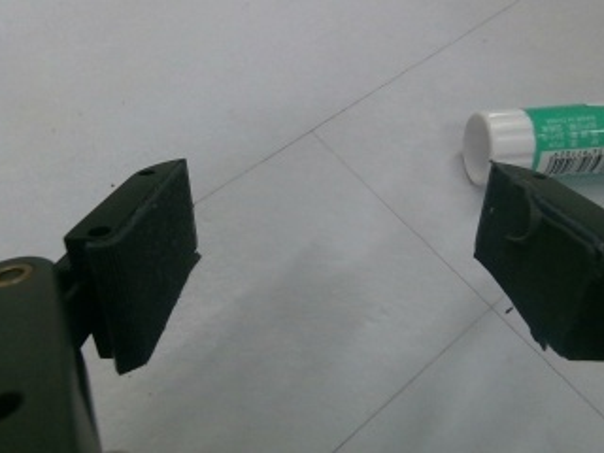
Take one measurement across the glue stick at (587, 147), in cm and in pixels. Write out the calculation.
True size: about 2.3 cm
Edges: (584, 105), (589, 175)
Size in the image = sqrt((589 - 584)^2 + (175 - 105)^2) = 70 px
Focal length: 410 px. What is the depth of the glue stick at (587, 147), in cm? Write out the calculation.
Distance from the camera = focal length * true size / size in the image = 410 * 2.3 / 70 = 13.5 cm
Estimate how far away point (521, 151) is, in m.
0.131
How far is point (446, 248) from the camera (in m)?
0.142
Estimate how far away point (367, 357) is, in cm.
12.5
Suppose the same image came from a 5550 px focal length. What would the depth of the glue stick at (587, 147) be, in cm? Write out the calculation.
Distance from the camera = focal length * true size / size in the image = 5550 * 2.3 / 70 = 182.4 cm
